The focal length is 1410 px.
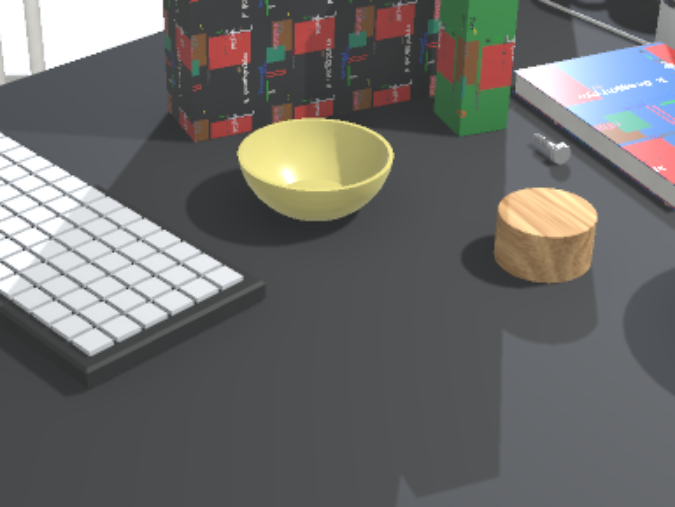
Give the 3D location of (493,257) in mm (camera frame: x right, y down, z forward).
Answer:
(98, 2, 887)

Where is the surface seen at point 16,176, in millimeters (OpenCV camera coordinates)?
(-211, -51, 928)

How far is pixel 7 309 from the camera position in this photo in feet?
2.630

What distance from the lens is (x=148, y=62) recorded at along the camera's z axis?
3.697ft

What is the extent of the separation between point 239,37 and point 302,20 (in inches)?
1.91

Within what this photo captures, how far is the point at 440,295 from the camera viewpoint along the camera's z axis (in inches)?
33.41

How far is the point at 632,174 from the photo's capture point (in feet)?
3.210

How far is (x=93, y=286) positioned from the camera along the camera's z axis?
81.8cm

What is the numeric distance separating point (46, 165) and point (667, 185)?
16.33 inches

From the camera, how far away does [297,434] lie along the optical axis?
73.4cm

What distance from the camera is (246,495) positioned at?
0.693 meters

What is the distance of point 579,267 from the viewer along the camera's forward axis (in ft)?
2.836

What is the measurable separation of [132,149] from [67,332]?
0.250 metres

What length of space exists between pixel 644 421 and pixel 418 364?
12.7cm

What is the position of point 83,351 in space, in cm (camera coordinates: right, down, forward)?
(-13.9, 5.4, 76.9)

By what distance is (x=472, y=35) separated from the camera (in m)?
0.986
